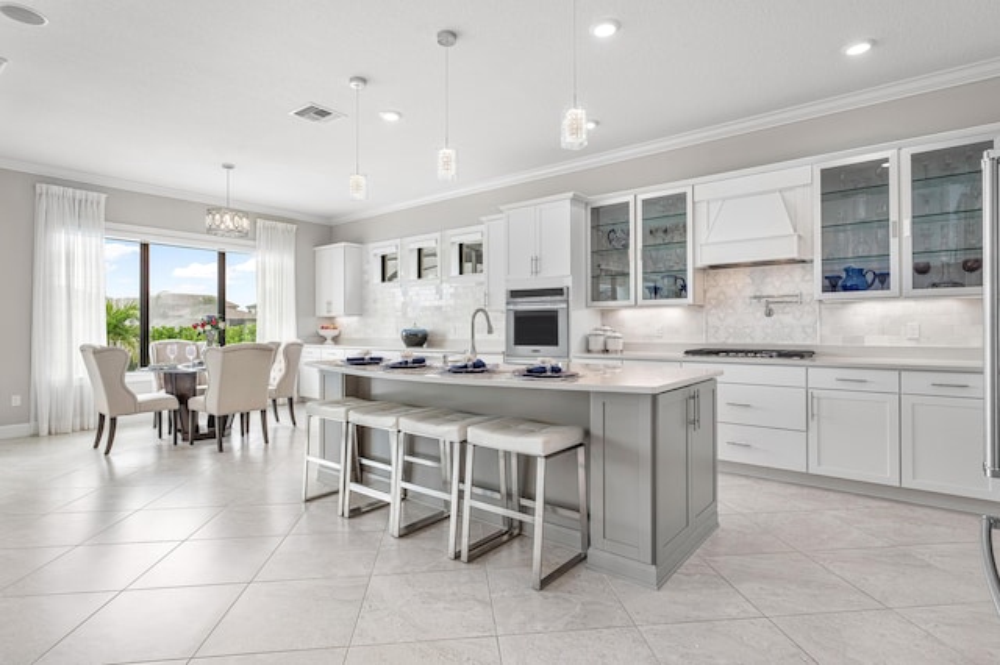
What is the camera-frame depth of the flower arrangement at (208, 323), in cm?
557.8
